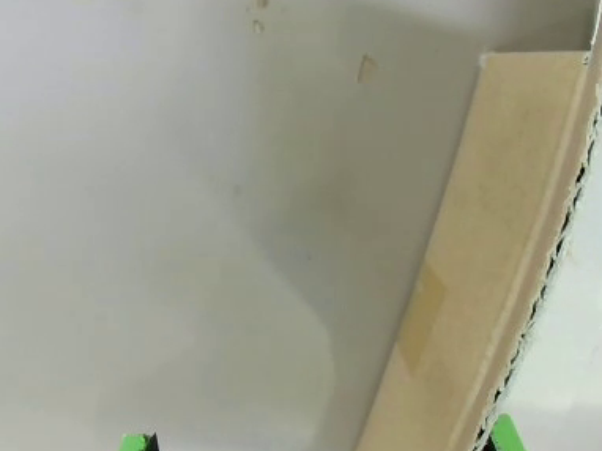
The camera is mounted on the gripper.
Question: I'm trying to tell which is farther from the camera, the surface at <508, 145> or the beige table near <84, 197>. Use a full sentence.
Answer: In terms of distance to the camera, between the surface at <508, 145> and the beige table near <84, 197> the larger belongs to the beige table near <84, 197>.

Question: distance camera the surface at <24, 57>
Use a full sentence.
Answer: Looking through the camera, the surface at <24, 57> is about 252 millimetres away.

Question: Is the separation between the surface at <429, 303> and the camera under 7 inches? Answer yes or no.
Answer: No

